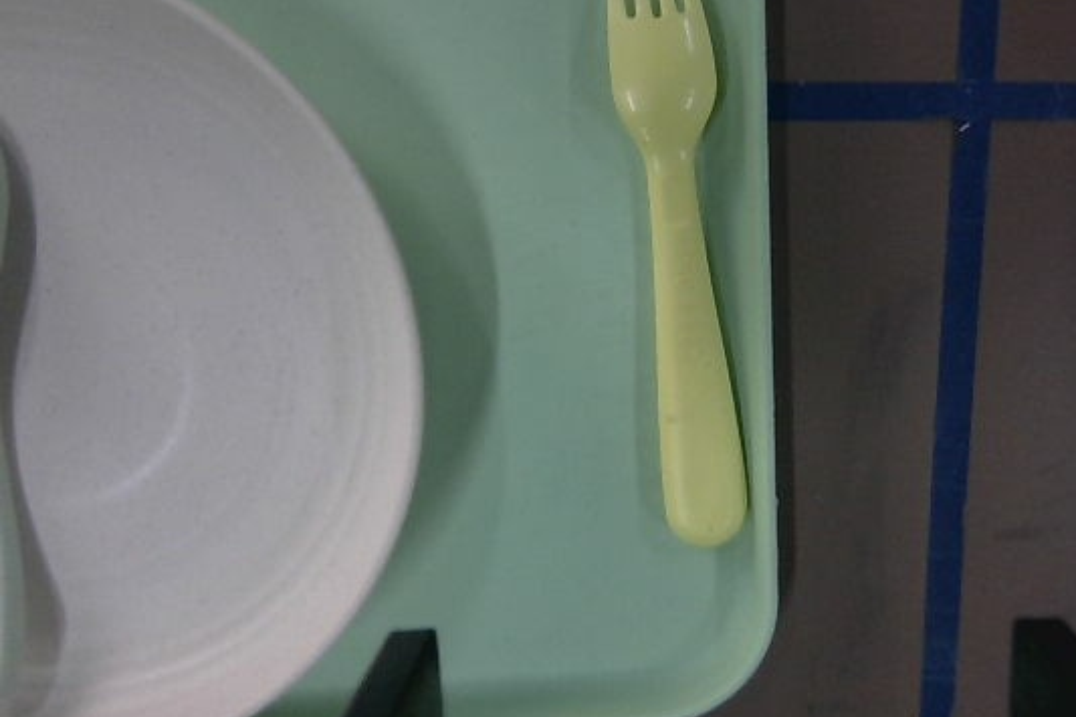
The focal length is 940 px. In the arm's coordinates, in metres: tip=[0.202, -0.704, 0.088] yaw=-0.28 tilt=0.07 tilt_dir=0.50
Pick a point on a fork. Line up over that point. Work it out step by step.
Fork: at (657, 31)
Spot straight below the gripper: (684, 516)
Error right in the picture ≈ -0.005 m
Error up in the picture ≈ 0.120 m
Picture right, in the arm's axes = (cos(yaw), sin(yaw)) = (cos(-0.28), sin(-0.28)) = (0.961, -0.276)
Picture up, in the arm's axes = (-sin(yaw), cos(yaw)) = (0.276, 0.961)
Move = error right · picture right + error up · picture up = -0.005 · (0.961, -0.276) + 0.120 · (0.276, 0.961) = (0.028, 0.117) m
Target = tip + move = (0.202, -0.704) + (0.028, 0.117) = (0.230, -0.587) m
Distance to move = √(0.028² + 0.117²) = 0.120 m
Lined up before the move (within 0.02 m)? 0.120 ≥ 0.02, so no
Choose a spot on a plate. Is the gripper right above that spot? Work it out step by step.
Plate: at (212, 384)
Spot straight below the gripper: (684, 516)
Error right in the picture ≈ -0.119 m
Error up in the picture ≈ 0.037 m
Picture right, in the arm's axes = (cos(yaw), sin(yaw)) = (cos(-0.28), sin(-0.28)) = (0.961, -0.276)
Picture up, in the arm's axes = (-sin(yaw), cos(yaw)) = (0.276, 0.961)
Move = error right · picture right + error up · picture up = -0.119 · (0.961, -0.276) + 0.037 · (0.276, 0.961) = (-0.104, 0.068) m
Target = tip + move = (0.202, -0.704) + (-0.104, 0.068) = (0.098, -0.636) m
Distance to move = √((-0.104)² + 0.068²) = 0.124 m
Lined up (within 0.02 m)? 0.124 ≥ 0.02, so no
